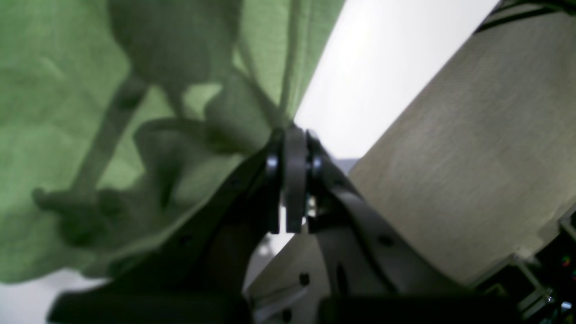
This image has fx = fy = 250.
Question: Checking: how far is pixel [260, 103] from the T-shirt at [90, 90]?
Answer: 8.5 centimetres

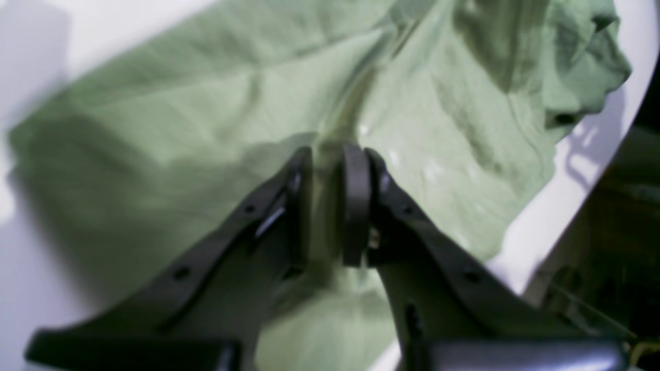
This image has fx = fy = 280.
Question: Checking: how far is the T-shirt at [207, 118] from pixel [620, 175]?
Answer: 295.7 centimetres

